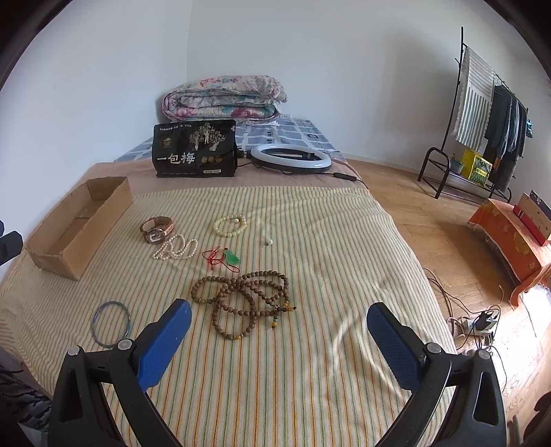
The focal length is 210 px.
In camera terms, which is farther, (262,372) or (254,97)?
(254,97)

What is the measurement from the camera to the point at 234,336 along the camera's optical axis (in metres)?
0.219

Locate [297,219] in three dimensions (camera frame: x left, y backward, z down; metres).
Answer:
(-0.036, -0.396, -0.036)

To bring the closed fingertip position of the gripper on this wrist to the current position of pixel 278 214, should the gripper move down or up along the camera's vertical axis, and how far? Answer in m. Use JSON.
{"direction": "up", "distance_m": 0.082}

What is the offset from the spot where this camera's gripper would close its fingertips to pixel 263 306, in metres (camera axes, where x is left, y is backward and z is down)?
(0.019, -0.128, 0.049)

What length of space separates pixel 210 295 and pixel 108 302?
0.519 ft

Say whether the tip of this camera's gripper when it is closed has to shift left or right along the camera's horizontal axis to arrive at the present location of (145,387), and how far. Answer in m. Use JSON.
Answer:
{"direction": "left", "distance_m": 0.048}

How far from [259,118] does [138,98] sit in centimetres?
72.6

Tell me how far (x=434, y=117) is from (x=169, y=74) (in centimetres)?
229.9

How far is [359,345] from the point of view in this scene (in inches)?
8.57

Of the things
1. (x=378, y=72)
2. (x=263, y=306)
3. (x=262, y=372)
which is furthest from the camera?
(x=378, y=72)

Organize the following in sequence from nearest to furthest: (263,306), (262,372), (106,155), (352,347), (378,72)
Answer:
(262,372)
(352,347)
(263,306)
(106,155)
(378,72)

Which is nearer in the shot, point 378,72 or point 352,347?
point 352,347

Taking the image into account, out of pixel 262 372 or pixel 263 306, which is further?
pixel 263 306

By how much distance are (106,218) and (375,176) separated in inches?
67.52

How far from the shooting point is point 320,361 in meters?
0.204

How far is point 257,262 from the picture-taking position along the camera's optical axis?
1.020 feet

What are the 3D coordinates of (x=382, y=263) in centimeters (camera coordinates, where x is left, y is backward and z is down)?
(-17.9, -32.8, 4.2)

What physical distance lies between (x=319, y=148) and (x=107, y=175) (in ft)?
2.811

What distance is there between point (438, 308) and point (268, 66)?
177.1 centimetres

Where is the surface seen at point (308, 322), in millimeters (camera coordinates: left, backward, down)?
(-37, -241, 102)

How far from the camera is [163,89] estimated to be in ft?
3.175

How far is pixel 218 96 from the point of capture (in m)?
1.000

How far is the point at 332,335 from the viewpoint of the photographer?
0.228 m

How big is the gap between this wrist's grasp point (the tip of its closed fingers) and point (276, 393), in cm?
13.1

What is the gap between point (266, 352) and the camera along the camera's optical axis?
0.209 m

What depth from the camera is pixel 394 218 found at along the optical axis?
1.076 m
